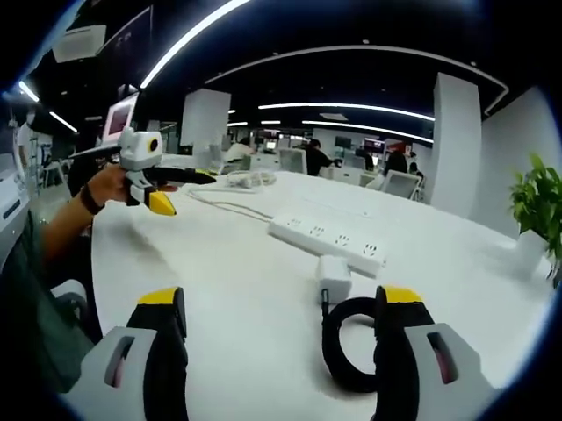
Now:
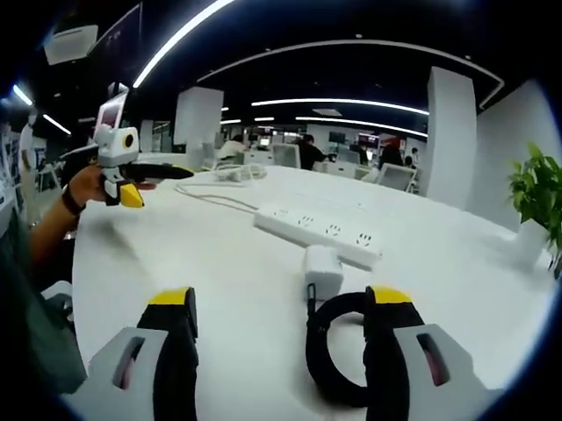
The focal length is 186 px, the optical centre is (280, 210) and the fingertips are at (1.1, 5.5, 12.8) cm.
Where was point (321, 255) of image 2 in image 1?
[333, 264]
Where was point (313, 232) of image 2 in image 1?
[325, 242]
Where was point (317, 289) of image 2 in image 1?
[330, 294]
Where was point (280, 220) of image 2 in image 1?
[294, 230]
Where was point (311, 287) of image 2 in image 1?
[324, 292]
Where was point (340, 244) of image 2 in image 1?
[350, 253]
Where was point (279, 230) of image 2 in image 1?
[293, 239]
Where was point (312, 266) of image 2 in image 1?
[325, 273]
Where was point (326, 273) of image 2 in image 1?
[337, 280]
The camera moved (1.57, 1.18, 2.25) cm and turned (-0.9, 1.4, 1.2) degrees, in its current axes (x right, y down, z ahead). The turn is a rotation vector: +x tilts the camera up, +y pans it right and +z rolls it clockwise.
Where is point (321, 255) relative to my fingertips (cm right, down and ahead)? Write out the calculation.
Same point in image 1: (333, 264)
Lens distortion: small
Corrected for the turn = (333, 264) rotated by (0.9, -1.4, -1.2) degrees = (329, 259)
Parallax in x = 329 - 321 = 8 px, too small to triangulate
Depth ≈ 16.6 cm
Right of the camera ≈ 3.8 cm
Down from the camera ≈ 4.2 cm
From the fingertips = (right, down, depth) - fingertips = (3.8, 4.2, 16.6) - (1.1, 5.5, 12.8) = (2.7, -1.3, 3.8) cm
Is that point where the fingertips would close? no
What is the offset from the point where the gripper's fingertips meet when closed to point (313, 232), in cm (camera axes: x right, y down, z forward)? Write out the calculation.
Same point in image 1: (325, 242)
Lens distortion: small
Corrected for the turn = (325, 242) rotated by (0.9, -1.4, -1.2) degrees = (321, 238)
Parallax in x = 321 - 313 = 8 px, too small to triangulate
Depth ≈ 25.6 cm
Right of the camera ≈ 4.7 cm
Down from the camera ≈ 3.1 cm
From the fingertips = (right, down, depth) - fingertips = (4.7, 3.1, 25.6) - (1.1, 5.5, 12.8) = (3.6, -2.4, 12.8) cm
Is that point where the fingertips would close? no
